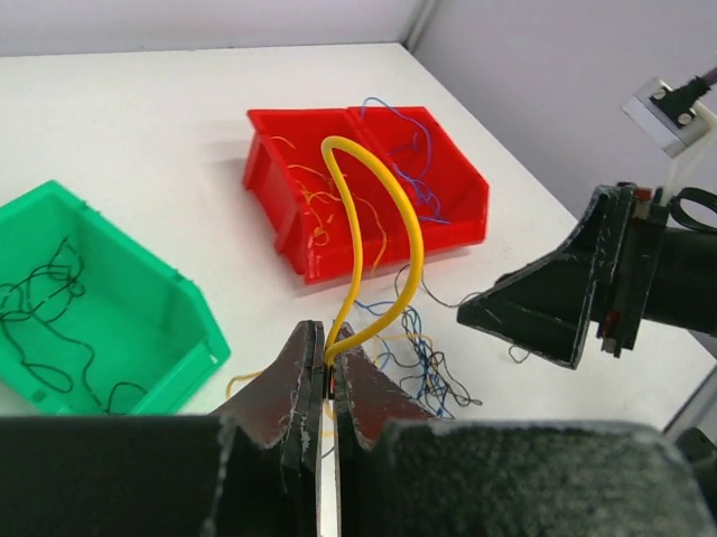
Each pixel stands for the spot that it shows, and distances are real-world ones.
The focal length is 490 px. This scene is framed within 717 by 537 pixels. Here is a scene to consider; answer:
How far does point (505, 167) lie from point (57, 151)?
1.964ft

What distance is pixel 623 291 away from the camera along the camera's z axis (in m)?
0.276

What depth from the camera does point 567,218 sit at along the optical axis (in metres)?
0.729

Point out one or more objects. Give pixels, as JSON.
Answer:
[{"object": "yellow cable", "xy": [417, 241]}]

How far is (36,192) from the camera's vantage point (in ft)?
1.116

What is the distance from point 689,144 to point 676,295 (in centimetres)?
8.1

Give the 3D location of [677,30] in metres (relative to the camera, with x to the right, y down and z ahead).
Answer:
(0.400, -0.299, 0.627)

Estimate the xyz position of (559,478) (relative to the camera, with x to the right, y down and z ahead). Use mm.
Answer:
(13, 14, 32)

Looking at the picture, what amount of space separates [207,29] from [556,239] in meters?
0.557

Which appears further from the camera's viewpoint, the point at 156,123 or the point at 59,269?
the point at 156,123

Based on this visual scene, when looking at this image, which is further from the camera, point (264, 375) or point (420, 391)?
point (420, 391)

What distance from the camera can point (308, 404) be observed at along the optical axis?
0.085 m

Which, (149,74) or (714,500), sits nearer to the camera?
(714,500)

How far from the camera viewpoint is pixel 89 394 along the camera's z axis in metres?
0.338

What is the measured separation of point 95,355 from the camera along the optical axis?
35.7cm

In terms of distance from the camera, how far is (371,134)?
1.728 feet

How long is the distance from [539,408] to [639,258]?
0.266 metres

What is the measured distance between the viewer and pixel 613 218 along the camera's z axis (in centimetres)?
25.6
